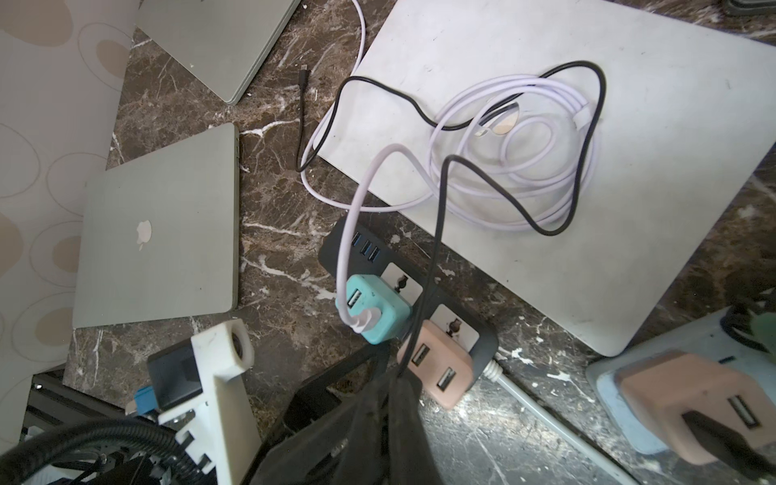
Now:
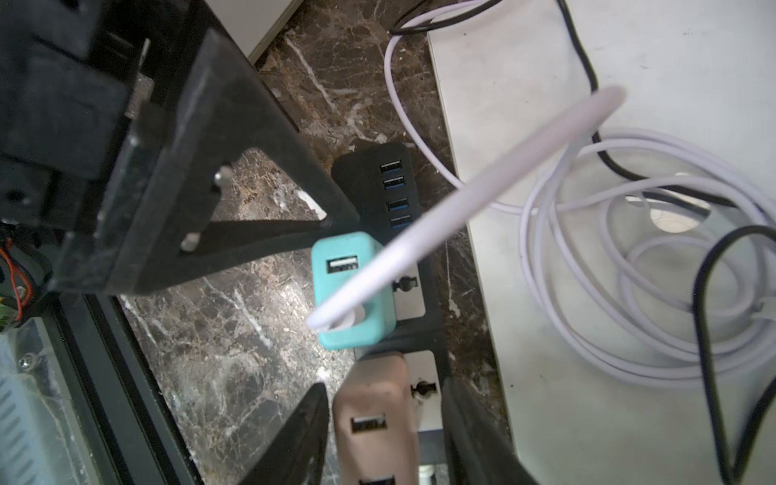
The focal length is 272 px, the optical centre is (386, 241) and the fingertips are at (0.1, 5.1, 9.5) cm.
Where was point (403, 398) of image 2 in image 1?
[442, 339]
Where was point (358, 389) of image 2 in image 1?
[411, 350]
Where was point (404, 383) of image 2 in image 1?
[438, 332]
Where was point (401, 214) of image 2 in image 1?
[371, 250]
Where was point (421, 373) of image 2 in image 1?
[445, 319]
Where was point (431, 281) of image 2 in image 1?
[418, 270]
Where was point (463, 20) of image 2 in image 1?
[329, 130]
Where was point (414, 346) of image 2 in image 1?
[431, 310]
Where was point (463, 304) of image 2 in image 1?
[451, 266]
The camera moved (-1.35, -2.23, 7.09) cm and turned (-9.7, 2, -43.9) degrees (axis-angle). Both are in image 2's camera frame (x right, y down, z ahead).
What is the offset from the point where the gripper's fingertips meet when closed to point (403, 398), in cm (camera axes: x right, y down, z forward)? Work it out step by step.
Same point in image 1: (442, 339)
Lens distortion: small
With the camera's turn undone = (442, 339) rotated by (9.7, -2, 43.9) degrees = (368, 301)
Shift in y = 301 - 398 = -97 px
Pixels from centre = 301 - 241 = 60 px
Depth = (focal length * move down - pixels from centre * move ahead) / shift = (272 * (-2.23) - 60 * 7.09) / (-97) = (-606.56 - 425.4) / (-97) = -1031.96 / (-97) = 10.6 cm
Right of the camera ~ 0.7 cm
Down from the camera ~ 5.7 cm
From the fingertips = (right, down, depth) - fingertips = (0.7, 5.7, 10.6) - (0.1, 5.1, 9.5) = (0.6, 0.6, 1.1) cm
Would closing now pinch that exact spot? maybe
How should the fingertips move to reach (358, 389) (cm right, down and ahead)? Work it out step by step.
Same point in image 1: (411, 350)
Lens distortion: small
With the camera's turn undone = (411, 350) rotated by (9.7, -2, 43.9) degrees = (339, 288)
Shift in y = 288 - 389 = -101 px
Pixels from centre = 288 - 241 = 47 px
Depth = (focal length * move down - pixels from centre * move ahead) / shift = (272 * (-2.23) - 47 * 7.09) / (-101) = (-606.56 - 333.23) / (-101) = -939.79 / (-101) = 9.3 cm
Right of the camera ~ -1.0 cm
Down from the camera ~ 4.7 cm
From the fingertips = (right, down, depth) - fingertips = (-1.0, 4.7, 9.3) - (0.1, 5.1, 9.5) = (-1.1, -0.4, -0.2) cm
Would closing now pinch that exact spot? yes
